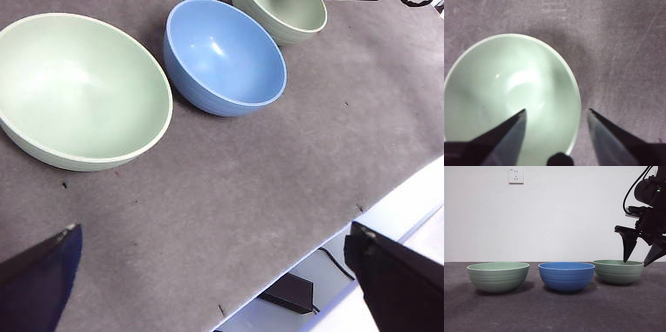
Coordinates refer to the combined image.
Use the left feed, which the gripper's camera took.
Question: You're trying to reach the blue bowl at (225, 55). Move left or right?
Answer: right

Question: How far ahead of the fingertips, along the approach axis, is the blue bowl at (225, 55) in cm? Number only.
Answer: 37

